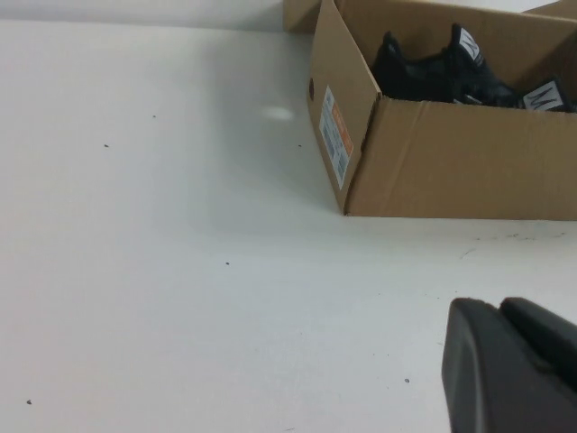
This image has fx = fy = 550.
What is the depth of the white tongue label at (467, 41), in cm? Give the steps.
Real size ≈ 2.8 cm
Opposite edges: (461, 34), (478, 55)
Size in the image = sqrt((478 - 461)^2 + (55 - 34)^2) = 27 px
Depth = focal length * real size / size in the image = 550 * 2.8 / 27 = 57.0 cm
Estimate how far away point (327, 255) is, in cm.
46.4
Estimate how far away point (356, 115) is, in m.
0.47
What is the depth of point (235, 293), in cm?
41.6
